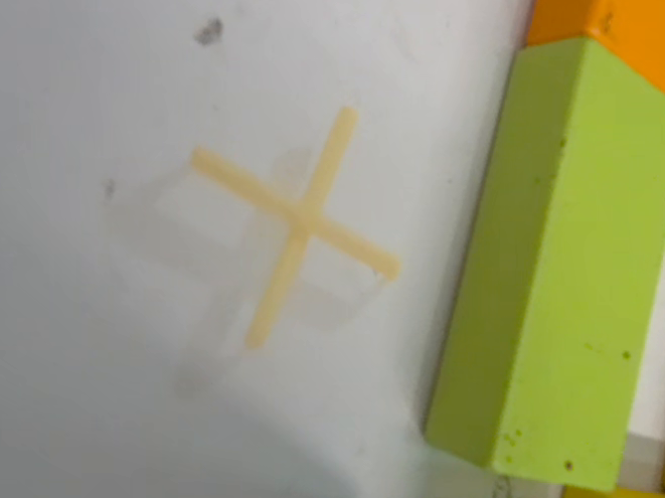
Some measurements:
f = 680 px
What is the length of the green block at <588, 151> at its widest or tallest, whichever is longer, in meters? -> ~0.060 m
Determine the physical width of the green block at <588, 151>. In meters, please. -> ~0.032 m
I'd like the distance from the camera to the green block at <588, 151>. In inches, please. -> ~4.0 in
